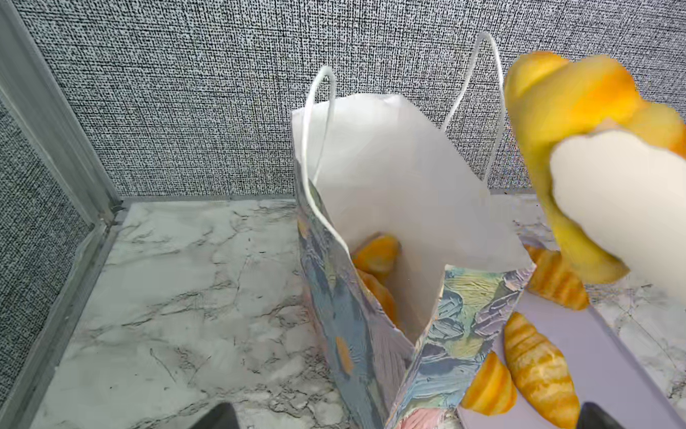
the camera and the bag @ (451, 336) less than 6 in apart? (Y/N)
N
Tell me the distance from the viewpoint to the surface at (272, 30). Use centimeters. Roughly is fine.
About 49 cm from the camera.
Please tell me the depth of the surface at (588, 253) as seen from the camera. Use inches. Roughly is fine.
4 in from the camera.
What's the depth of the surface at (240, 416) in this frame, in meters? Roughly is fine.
Maybe 0.39 m.
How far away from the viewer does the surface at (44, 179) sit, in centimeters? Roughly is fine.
Roughly 55 cm from the viewpoint.
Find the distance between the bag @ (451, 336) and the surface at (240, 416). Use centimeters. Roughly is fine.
roughly 26 cm
